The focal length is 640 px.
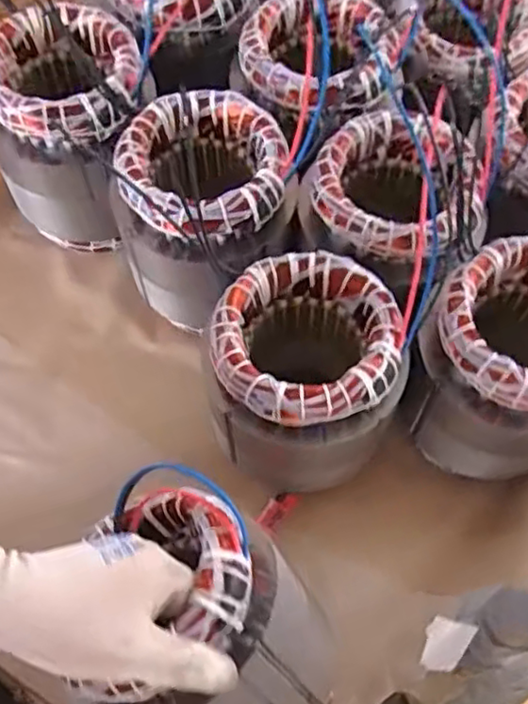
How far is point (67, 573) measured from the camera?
0.307 meters

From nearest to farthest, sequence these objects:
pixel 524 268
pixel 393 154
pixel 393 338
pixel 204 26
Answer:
pixel 393 338
pixel 524 268
pixel 393 154
pixel 204 26

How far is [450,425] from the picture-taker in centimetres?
50.6

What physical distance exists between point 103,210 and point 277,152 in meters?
0.173

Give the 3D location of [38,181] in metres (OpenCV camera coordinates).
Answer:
(-0.203, -0.149, 0.615)

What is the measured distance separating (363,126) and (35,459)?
0.412m

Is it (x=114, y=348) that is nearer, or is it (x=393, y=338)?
(x=393, y=338)

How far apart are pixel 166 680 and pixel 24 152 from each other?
0.497m

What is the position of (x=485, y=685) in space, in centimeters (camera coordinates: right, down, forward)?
(44.5, 66.8, 118.7)

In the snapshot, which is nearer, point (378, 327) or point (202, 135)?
point (378, 327)

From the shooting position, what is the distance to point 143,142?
0.562m

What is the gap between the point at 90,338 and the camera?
25.93 inches

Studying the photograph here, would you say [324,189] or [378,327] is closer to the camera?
[378,327]

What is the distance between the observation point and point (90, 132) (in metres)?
0.583

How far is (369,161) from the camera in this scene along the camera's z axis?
0.582 meters

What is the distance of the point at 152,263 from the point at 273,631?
1.083 ft

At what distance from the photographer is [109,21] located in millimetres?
615

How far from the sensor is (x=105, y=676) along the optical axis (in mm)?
291

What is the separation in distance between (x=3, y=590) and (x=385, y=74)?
52.4 cm

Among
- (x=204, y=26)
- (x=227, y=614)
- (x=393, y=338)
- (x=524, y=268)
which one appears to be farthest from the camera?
(x=204, y=26)

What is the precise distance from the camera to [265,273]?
49.6cm

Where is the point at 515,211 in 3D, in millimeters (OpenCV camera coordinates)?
(239, -129, 635)

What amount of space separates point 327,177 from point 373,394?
188mm
